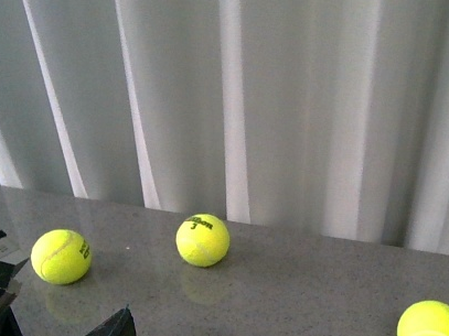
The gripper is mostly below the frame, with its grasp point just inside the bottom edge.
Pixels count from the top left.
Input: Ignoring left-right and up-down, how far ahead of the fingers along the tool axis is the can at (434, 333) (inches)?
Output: In the gripper's forward direction, the gap from the tips to the can at (434, 333) measures 9.3 in.
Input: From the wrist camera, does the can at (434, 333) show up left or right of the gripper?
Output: Relative to my fingers, the can at (434, 333) is on my right.
